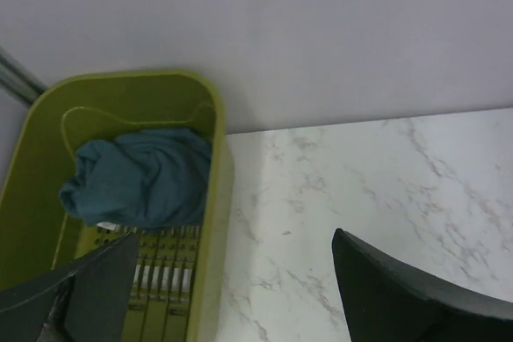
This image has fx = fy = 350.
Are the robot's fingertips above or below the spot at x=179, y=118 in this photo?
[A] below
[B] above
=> [A]
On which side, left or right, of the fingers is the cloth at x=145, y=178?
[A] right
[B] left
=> [B]
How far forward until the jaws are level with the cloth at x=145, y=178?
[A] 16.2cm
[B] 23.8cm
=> [B]
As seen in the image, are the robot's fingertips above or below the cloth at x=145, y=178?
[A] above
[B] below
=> [B]
